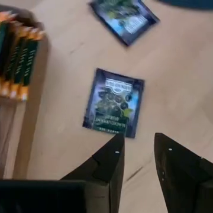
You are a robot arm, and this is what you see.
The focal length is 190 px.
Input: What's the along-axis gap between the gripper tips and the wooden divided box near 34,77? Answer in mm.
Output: Roughly 77 mm
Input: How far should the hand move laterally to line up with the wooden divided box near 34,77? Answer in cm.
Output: Left by 8.5 cm
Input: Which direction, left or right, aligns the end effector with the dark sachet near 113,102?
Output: Left
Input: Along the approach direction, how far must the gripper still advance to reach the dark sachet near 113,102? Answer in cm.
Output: Roughly 12.8 cm
